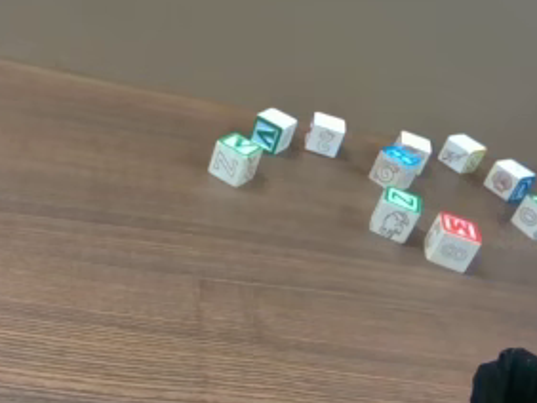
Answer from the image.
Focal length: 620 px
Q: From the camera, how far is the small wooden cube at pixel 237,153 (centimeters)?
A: 49.5 centimeters
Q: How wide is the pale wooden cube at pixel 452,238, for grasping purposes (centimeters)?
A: 3.9 centimeters
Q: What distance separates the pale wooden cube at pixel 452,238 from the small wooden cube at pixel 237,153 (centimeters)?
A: 17.6 centimeters
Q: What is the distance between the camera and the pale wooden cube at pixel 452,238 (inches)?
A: 18.4 inches
